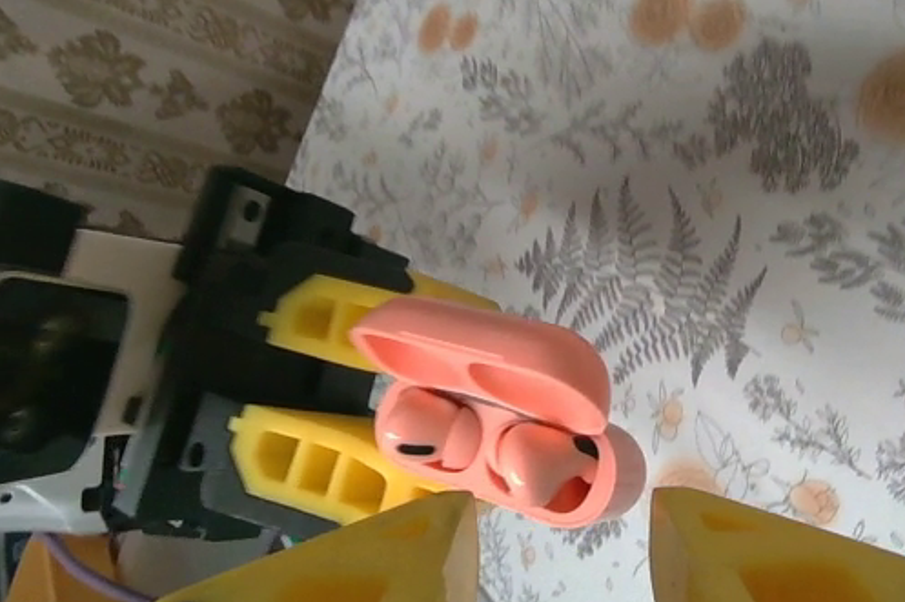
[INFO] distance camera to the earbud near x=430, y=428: 6 inches.
